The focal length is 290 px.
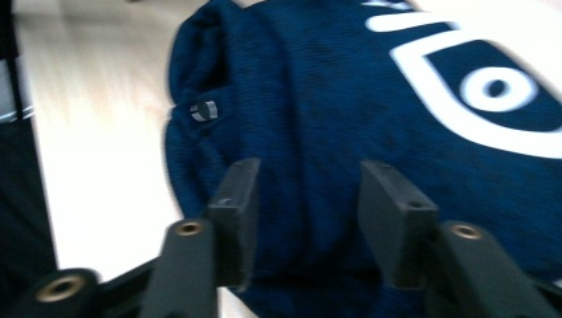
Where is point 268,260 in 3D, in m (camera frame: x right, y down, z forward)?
(-0.004, 0.033, 0.094)

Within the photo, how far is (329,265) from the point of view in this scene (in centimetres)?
9.4

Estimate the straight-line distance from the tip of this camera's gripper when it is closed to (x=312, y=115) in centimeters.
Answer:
2.4

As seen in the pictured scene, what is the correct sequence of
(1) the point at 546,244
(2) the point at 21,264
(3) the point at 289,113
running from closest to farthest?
(1) the point at 546,244
(3) the point at 289,113
(2) the point at 21,264

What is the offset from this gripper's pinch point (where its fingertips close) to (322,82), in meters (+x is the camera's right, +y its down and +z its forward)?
(0.008, -0.038, 0.006)

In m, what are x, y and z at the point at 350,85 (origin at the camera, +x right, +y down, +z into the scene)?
(0.028, -0.029, 0.115)

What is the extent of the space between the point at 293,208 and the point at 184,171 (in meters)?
0.060

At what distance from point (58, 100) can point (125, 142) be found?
0.224ft

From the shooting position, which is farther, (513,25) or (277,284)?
(513,25)

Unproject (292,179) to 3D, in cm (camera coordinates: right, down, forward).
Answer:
(0.4, 0.8, 10.7)

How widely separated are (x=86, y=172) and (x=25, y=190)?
4.95 inches

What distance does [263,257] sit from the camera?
0.094 meters

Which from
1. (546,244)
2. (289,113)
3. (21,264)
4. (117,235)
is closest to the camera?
(546,244)

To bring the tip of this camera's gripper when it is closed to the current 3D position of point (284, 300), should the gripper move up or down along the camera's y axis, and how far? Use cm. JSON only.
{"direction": "down", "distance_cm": 4.0}

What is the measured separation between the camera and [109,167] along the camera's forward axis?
167 millimetres

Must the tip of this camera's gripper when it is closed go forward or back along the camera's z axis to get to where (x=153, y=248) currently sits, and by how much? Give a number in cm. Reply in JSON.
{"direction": "forward", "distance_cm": 2.9}

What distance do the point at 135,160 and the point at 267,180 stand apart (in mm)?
103

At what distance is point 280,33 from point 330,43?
26 mm

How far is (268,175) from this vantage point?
10.6 cm

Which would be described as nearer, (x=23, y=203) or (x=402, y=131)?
(x=402, y=131)

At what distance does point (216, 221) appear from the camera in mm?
69

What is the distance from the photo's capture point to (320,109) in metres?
0.114

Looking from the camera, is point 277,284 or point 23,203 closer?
point 277,284

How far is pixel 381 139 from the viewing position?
0.104 m

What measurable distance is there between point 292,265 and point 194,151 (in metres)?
0.074

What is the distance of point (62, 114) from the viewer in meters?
0.190

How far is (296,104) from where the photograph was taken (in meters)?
0.119
